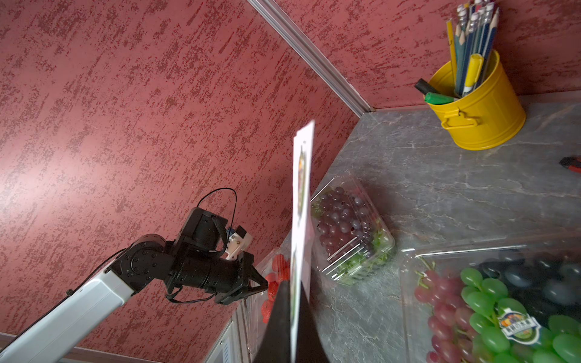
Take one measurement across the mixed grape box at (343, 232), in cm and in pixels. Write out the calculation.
Real span: about 19.2 cm
Edge pixels: (319, 192), (368, 274)
Span in the image = sqrt((368 - 319)^2 + (274 - 192)^2) = 96 px
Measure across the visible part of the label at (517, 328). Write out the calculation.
Real span: about 2.1 cm
Edge pixels: (514, 340), (523, 314)
Span in the image = sqrt((523 - 514)^2 + (340 - 314)^2) = 28 px
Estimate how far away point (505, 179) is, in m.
0.294
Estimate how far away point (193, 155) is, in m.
0.561
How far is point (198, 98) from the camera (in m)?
0.536
